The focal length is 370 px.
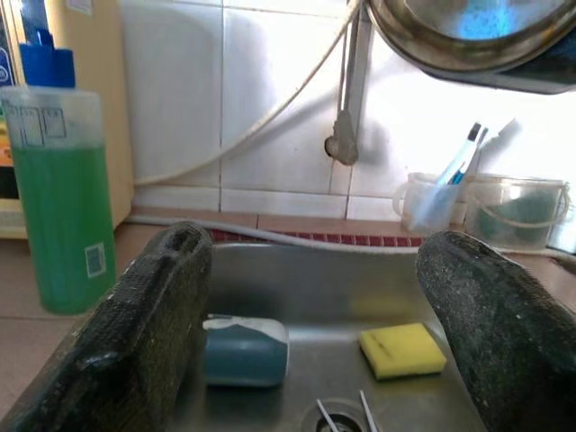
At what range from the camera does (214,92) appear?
0.483 meters

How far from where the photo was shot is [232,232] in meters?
0.472

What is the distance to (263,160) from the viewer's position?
51.7 cm

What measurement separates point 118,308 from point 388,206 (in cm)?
52.0

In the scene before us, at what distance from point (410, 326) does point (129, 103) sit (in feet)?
1.603

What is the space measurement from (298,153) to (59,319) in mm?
346

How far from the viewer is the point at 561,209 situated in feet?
1.588

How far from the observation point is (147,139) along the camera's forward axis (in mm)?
495

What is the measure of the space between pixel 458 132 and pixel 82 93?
473 millimetres

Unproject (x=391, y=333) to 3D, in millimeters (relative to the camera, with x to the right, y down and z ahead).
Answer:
(141, 164, 495)

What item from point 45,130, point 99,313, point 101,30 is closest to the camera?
point 99,313

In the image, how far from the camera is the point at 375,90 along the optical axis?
0.494 metres

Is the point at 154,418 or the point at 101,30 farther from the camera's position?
the point at 101,30

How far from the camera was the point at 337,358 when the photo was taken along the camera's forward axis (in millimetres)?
486

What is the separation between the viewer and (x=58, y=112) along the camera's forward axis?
24.5 centimetres

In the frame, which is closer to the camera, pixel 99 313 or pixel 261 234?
pixel 99 313

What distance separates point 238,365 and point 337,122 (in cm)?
30.4

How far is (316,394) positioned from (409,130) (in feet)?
1.225

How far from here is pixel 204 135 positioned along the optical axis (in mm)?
500

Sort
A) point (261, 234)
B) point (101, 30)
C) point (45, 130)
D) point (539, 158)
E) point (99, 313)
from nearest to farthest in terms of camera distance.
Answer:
point (99, 313) → point (45, 130) → point (101, 30) → point (261, 234) → point (539, 158)

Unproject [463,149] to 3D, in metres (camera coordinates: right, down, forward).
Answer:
(0.222, -0.081, 0.455)

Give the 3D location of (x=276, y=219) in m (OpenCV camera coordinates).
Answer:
(-0.017, 0.008, 0.525)

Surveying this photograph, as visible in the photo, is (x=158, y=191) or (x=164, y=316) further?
(x=158, y=191)
